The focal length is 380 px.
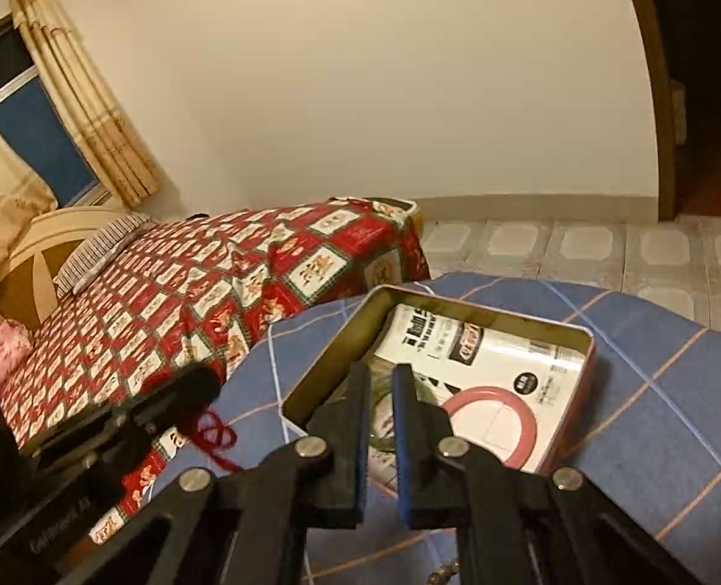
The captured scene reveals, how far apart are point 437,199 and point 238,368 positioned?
4.473 ft

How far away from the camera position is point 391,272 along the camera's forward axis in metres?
0.593

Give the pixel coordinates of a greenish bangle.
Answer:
[380,417]

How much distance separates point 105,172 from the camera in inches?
67.78

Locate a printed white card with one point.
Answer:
[484, 347]

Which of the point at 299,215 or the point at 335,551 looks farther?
the point at 299,215

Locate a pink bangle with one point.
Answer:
(493, 429)

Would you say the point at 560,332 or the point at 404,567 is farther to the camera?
the point at 560,332

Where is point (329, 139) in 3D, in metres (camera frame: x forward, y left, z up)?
(1.665, 0.150, 0.724)

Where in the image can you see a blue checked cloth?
(691,414)

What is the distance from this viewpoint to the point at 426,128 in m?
1.356

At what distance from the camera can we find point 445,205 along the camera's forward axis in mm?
1590

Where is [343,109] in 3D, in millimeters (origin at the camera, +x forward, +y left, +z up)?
(1489, 78, 795)

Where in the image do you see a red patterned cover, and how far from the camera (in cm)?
(203, 292), 65.4 cm

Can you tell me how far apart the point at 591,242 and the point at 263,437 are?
1264 millimetres

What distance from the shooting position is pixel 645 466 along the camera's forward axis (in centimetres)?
16.4

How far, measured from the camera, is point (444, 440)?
0.285 feet

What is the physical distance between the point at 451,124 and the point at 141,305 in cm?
120.5

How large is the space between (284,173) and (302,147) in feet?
0.882

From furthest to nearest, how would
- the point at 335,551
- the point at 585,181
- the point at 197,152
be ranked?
the point at 197,152 > the point at 585,181 > the point at 335,551

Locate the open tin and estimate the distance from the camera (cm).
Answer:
[572,337], 22.9 cm

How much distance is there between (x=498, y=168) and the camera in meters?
1.313

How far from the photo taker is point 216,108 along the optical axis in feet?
6.245
